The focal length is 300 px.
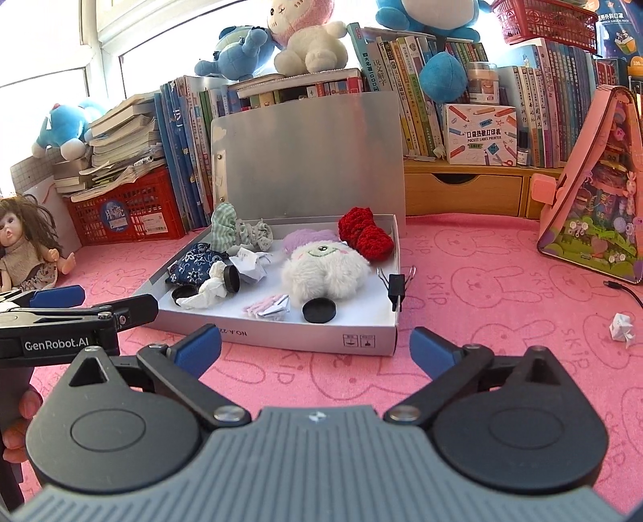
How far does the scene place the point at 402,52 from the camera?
1.286ft

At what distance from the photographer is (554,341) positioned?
20.7 centimetres

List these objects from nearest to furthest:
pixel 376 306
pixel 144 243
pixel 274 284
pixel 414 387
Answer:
pixel 414 387 → pixel 376 306 → pixel 274 284 → pixel 144 243

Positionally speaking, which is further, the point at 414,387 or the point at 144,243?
the point at 144,243

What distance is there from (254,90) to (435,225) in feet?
1.192

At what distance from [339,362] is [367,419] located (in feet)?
0.642

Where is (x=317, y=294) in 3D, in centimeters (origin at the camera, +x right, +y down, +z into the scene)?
(-0.1, 4.0, 30.6)

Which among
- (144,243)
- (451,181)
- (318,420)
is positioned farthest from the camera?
(144,243)

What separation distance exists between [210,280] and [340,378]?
0.188 m

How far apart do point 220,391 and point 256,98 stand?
44.0cm

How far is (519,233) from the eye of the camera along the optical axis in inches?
15.01

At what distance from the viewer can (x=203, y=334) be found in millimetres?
111

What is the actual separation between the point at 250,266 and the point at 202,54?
60.5 cm

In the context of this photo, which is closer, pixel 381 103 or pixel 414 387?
pixel 414 387

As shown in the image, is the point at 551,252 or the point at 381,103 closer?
the point at 551,252

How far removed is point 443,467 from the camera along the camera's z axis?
0.039 m

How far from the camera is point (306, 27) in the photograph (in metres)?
0.420

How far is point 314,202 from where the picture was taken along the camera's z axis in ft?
1.491

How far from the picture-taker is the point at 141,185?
495mm

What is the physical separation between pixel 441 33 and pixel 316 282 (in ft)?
1.514

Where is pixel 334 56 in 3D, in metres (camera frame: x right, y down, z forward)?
(0.027, -0.322, 0.406)

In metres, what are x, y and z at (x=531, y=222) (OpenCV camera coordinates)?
(0.336, -0.052, 0.384)

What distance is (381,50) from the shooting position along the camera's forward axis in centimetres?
39.7
